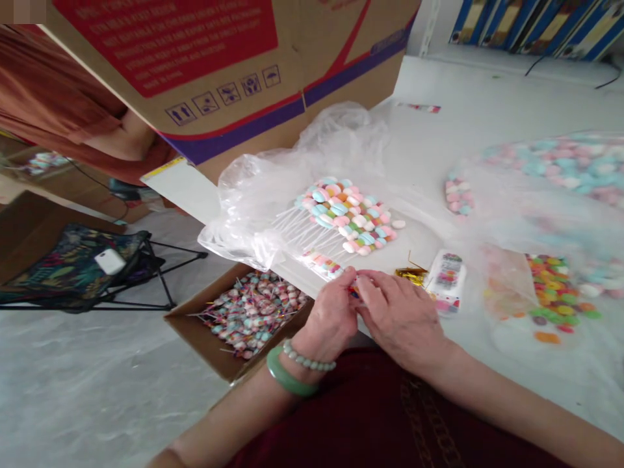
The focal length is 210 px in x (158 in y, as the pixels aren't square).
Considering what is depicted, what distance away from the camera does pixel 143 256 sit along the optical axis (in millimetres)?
896

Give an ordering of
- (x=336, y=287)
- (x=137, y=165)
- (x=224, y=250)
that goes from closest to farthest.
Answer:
(x=336, y=287), (x=224, y=250), (x=137, y=165)

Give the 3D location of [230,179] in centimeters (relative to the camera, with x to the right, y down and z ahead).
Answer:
(-15.1, -13.8, 42.5)

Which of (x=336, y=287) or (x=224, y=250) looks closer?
(x=336, y=287)

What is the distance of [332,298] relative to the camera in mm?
263

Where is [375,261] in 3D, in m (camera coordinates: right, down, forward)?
(0.121, 0.070, 0.381)

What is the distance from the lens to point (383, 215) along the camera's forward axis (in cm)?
38.0

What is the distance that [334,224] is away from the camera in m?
0.372

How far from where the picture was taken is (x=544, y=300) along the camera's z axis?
0.281 meters

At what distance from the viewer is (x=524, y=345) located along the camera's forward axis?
0.263 metres

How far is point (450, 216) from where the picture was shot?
392 millimetres

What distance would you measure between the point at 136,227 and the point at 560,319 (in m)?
1.848

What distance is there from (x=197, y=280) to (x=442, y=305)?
1.150 meters

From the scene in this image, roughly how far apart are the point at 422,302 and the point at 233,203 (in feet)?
1.177

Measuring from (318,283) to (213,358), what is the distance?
0.431 meters

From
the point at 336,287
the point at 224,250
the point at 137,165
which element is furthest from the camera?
the point at 137,165

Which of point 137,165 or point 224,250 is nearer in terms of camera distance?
point 224,250

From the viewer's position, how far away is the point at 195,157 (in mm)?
395

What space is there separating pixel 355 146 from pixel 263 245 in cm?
37.4

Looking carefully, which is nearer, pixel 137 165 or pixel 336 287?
pixel 336 287

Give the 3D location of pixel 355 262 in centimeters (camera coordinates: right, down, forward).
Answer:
(8.4, 7.1, 38.7)

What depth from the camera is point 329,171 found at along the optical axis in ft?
1.581

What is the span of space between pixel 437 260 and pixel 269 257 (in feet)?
0.992
